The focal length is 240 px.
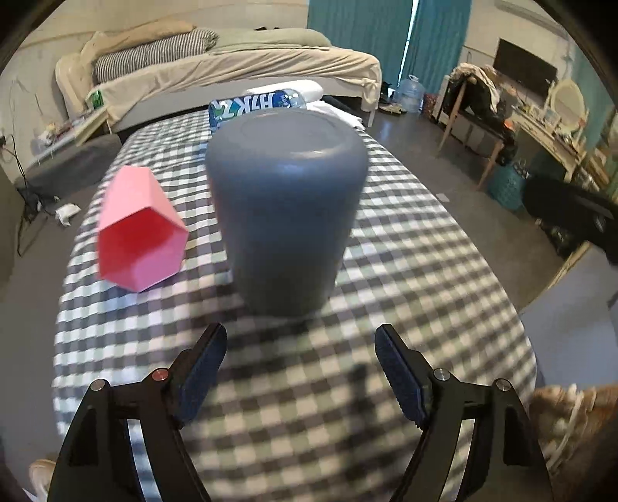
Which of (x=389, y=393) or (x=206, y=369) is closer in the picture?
(x=206, y=369)

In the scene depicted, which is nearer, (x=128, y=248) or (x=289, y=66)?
(x=128, y=248)

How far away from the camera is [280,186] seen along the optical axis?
70 mm

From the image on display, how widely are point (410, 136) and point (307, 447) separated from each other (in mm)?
2120

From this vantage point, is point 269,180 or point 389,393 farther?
point 389,393

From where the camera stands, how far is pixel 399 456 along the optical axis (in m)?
0.093

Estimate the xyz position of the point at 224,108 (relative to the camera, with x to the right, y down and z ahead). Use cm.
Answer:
(-8.1, -16.7, 20.6)

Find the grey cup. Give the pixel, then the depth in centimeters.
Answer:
[286,216], 7.7 centimeters

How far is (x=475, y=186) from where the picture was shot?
1288mm

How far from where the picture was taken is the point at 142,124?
112.1 cm

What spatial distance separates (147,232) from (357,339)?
0.478 feet

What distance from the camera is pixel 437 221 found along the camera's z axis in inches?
8.28

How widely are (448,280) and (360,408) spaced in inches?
4.88

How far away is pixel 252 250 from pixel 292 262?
17mm

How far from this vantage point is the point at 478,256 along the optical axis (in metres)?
0.186

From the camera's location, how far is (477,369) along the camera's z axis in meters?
0.123

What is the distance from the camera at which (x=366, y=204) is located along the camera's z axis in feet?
0.698

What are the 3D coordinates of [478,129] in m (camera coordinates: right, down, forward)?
(1.590, -1.200, 1.410)
